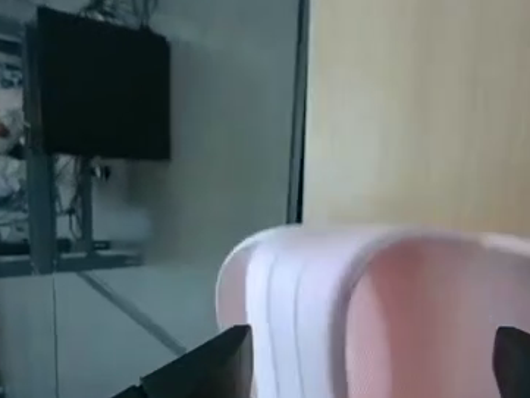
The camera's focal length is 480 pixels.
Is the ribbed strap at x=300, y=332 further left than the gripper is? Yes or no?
yes
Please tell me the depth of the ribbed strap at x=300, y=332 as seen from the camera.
4.9 in
